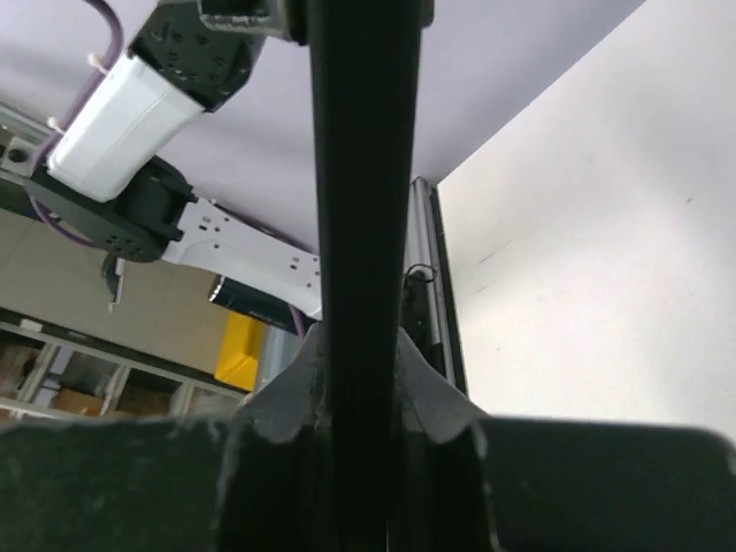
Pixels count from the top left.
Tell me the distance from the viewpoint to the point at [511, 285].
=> 51.3 cm.
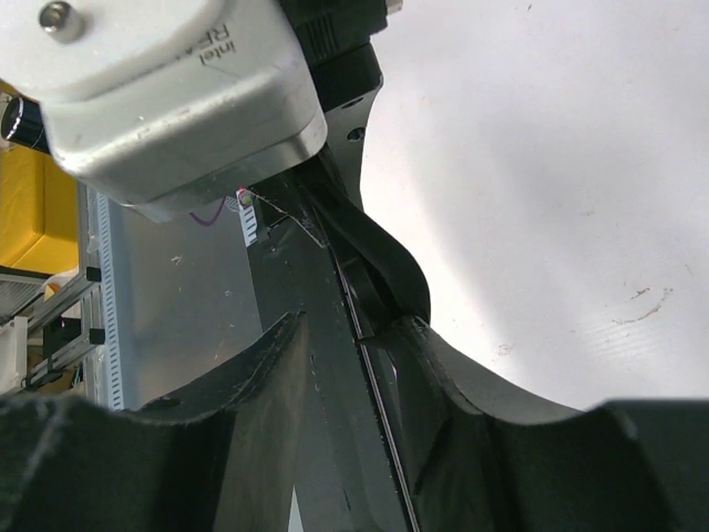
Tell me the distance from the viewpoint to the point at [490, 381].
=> 8.6 cm.
